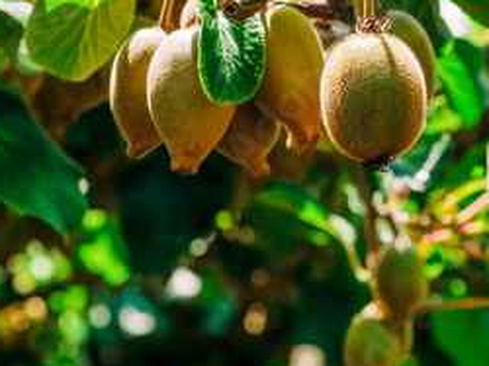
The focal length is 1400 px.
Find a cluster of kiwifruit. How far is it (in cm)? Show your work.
Position in the image: (286, 92)
Edge pixels: (110, 100), (431, 85)
Apparent size = √((431 - 110)² + (100 - 85)²) = 321 px
Actual size ≈ 14.0 cm
Depth = focal length · actual size / apparent size = 1400 · 14.0 / 321 = 61.1 cm
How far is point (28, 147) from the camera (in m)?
0.803
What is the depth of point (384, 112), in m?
0.583
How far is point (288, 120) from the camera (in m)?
0.629
